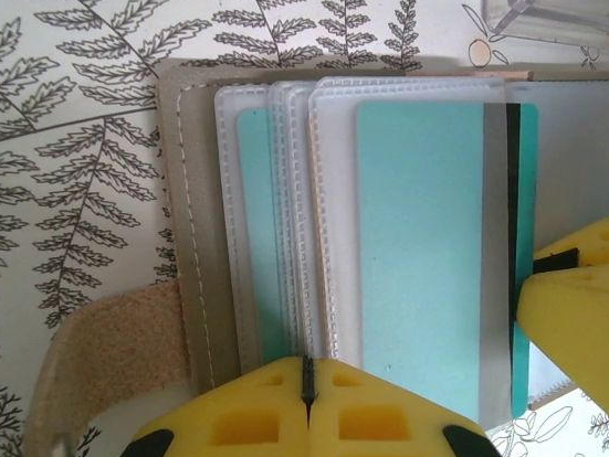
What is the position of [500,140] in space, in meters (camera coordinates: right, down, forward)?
(0.048, -0.021, 0.105)

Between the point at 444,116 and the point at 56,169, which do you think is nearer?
the point at 56,169

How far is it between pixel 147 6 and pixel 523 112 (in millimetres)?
90

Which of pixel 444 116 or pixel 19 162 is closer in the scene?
pixel 19 162

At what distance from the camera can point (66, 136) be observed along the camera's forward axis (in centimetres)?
7.7

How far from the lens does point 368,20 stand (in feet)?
0.337

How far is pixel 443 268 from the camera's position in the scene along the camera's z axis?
102 millimetres

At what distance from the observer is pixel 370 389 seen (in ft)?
0.248

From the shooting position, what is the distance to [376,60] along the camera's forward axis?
0.344 ft

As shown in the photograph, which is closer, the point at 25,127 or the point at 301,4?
the point at 25,127

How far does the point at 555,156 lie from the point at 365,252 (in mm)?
76

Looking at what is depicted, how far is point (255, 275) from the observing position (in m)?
0.088

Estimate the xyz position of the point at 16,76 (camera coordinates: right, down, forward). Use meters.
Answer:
(-0.050, -0.026, 0.073)

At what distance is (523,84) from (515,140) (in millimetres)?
23

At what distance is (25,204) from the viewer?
2.97 inches

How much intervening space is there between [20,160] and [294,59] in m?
0.058

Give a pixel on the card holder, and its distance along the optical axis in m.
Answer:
(179, 233), 0.085 m

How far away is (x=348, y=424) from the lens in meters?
0.071

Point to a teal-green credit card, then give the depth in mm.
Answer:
(422, 244), 98 mm
